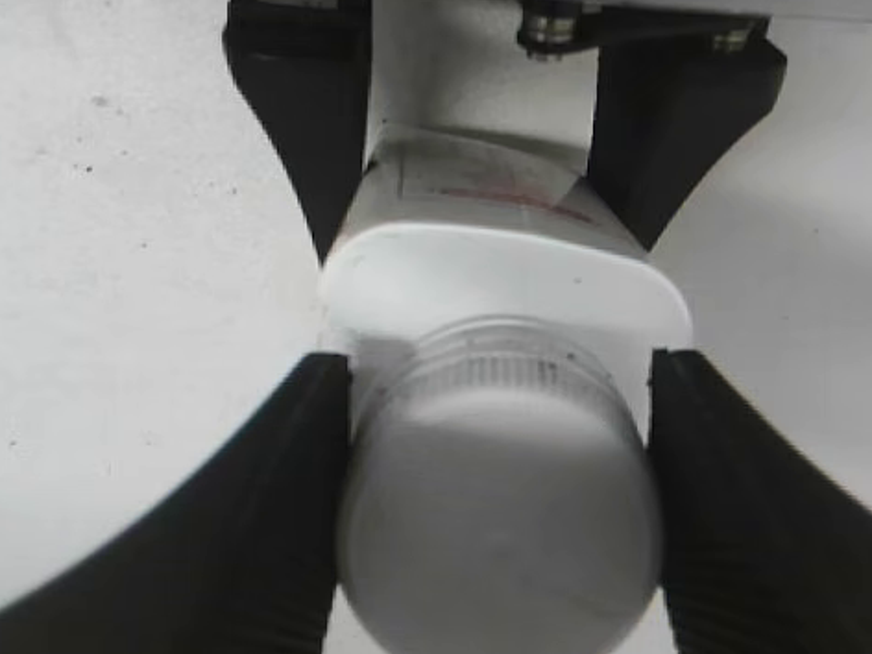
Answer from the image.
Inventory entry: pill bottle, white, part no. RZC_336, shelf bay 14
Camera distance of the white ribbed cap @ (x=497, y=534) (centimetres)?
10.5
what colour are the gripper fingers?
Black
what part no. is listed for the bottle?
RZC_336
Which side of the fingers is the white ribbed cap @ (x=497, y=534) on, and how far over (centimetres)? Count right as positive.
-0.1
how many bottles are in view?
There is one bottle.
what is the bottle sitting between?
The bottle is between the black gripper fingers.
